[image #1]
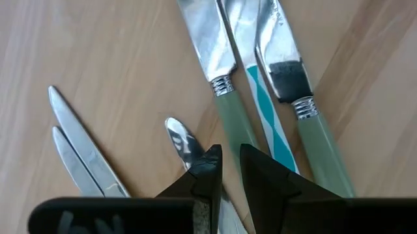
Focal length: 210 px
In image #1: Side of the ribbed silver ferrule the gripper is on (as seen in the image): left
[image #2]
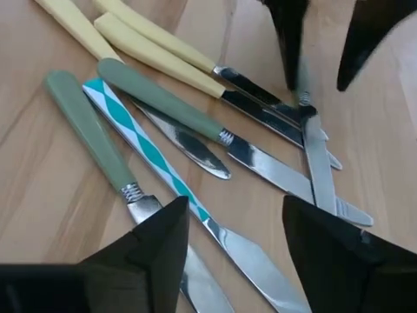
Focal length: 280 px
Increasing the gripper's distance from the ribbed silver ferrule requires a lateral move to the right.
